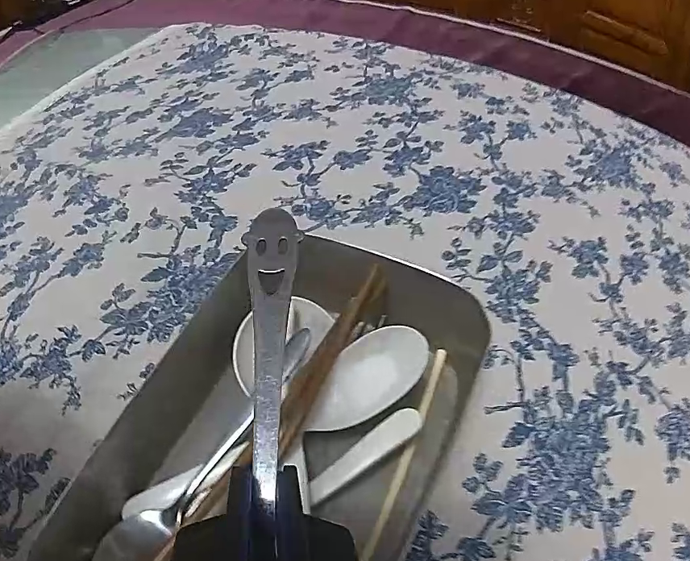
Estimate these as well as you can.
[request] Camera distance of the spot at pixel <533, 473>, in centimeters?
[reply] Looks like 21.8cm.
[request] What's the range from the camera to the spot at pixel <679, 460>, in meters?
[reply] 0.222m or so.
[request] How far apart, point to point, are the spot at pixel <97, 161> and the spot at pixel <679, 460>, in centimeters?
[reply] Straight line: 48.7cm.
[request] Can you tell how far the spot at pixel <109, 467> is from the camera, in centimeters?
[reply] Roughly 17.1cm from the viewpoint.
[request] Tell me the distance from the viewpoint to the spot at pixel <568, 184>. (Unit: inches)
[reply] 15.0in, roughly.
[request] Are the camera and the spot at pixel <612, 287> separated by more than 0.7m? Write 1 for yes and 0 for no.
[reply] 0
